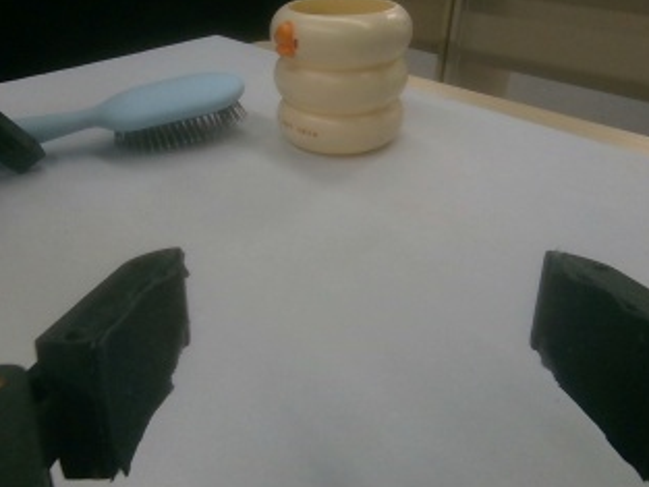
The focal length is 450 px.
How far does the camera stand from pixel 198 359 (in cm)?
20.1

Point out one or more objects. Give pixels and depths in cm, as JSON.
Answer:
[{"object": "cup", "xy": [343, 75], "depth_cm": 31.5}, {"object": "hairbrush", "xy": [160, 110], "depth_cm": 34.6}]

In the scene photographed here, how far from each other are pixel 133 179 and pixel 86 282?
110mm

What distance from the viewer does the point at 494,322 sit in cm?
22.0

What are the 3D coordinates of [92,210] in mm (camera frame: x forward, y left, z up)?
(295, 153, 22)

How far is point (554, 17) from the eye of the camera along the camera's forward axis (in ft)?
4.827

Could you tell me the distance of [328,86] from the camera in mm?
318

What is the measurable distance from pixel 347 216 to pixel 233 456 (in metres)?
0.164

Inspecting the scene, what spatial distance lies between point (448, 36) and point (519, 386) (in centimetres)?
183.0

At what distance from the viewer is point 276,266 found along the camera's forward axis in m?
0.251

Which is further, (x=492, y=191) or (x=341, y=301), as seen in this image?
(x=492, y=191)

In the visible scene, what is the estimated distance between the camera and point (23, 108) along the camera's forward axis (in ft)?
1.408

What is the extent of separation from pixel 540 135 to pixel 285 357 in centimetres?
30.8

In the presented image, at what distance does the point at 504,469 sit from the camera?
16.3 centimetres

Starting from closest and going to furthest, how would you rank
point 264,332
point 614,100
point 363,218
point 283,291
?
point 264,332, point 283,291, point 363,218, point 614,100

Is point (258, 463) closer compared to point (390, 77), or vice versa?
point (258, 463)

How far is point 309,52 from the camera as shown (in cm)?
30.5

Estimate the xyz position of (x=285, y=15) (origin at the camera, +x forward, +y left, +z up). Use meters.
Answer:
(0.310, 0.027, 0.158)
